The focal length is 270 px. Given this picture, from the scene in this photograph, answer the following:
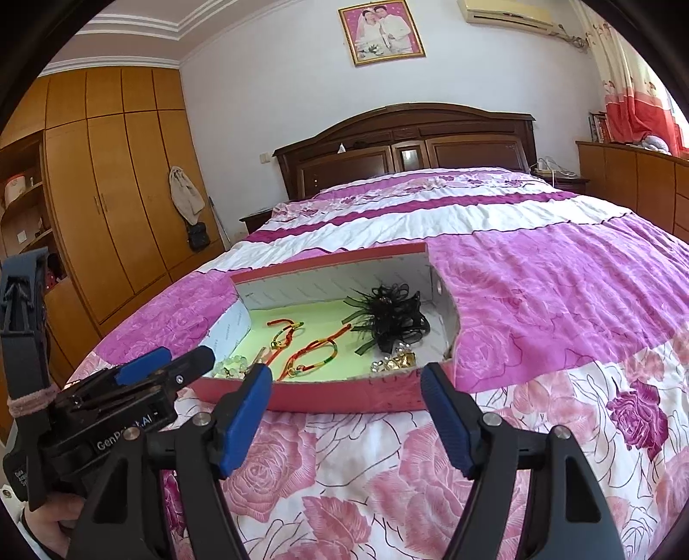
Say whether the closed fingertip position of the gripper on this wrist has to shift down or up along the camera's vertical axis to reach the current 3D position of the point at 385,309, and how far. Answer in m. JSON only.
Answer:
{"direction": "up", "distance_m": 0.027}

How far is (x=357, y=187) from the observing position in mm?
1469

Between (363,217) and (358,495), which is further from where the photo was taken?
(363,217)

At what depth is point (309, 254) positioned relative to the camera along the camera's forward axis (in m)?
0.569

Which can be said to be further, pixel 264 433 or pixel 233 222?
pixel 233 222

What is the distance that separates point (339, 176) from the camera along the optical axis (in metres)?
1.787

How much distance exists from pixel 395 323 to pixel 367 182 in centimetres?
142.1

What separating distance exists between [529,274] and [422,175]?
1.273 metres

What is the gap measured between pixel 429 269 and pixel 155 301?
673 mm

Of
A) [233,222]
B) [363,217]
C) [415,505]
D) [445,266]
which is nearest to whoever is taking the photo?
[415,505]

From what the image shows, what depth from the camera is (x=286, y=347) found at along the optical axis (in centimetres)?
31.3

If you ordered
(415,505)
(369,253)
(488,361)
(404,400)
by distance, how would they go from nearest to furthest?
(415,505)
(404,400)
(488,361)
(369,253)

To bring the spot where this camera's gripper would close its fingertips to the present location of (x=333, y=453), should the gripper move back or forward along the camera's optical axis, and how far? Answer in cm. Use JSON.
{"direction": "forward", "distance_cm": 4.7}

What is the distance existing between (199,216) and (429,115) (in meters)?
2.094

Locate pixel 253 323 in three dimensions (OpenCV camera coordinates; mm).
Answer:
(-137, 36, 382)

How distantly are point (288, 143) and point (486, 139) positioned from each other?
1519 millimetres

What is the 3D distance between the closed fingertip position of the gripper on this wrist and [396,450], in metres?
0.088

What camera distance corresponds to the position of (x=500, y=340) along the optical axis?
0.224 metres

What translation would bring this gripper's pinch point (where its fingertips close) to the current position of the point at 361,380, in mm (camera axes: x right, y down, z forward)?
(10, 20, 50)

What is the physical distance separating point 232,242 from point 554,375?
2.675 m

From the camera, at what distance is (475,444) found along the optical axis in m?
0.061

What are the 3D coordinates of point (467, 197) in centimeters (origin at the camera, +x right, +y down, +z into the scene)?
(44.6, -36.9, 83.7)

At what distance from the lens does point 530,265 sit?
319 mm

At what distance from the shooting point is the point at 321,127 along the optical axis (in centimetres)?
172.2

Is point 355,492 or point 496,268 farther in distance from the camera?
point 496,268

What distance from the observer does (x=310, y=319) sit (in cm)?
35.2

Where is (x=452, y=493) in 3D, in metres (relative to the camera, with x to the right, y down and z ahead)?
(0.067, 0.121, 0.122)
